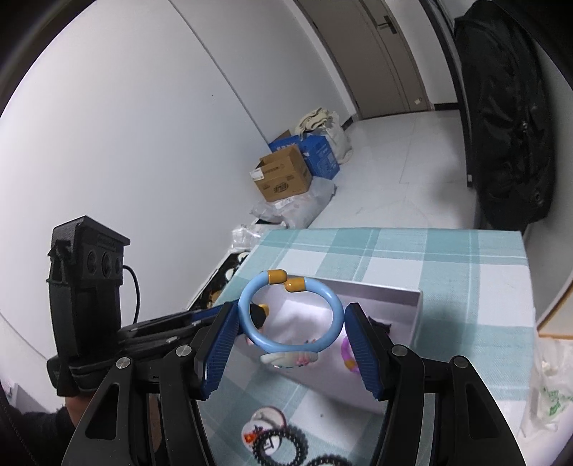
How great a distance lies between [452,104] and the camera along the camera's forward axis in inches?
54.11

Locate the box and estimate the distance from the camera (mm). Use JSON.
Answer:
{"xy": [380, 289], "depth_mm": 172}

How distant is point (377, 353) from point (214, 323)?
2.78 inches

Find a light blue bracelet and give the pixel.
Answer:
[251,323]

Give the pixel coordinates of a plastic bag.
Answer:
(548, 394)

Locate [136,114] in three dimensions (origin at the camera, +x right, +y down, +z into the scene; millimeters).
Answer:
(-712, -610, 675)

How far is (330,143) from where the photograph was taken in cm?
133.9

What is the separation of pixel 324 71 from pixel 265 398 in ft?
8.13

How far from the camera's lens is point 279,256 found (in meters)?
0.37

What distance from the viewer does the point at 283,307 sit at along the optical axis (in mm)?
284

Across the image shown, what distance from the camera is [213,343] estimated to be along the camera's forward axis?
0.08m

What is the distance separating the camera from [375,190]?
1094 mm

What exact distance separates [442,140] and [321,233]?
1.45 metres

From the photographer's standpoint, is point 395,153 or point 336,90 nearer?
point 395,153

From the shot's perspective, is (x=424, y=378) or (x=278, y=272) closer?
(x=424, y=378)

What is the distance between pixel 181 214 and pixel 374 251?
0.93 meters

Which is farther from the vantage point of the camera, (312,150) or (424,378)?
(312,150)

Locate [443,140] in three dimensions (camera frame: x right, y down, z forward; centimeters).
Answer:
(104.0, -75.2, 113.7)

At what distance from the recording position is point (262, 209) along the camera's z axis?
1221 millimetres

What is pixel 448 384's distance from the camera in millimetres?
52
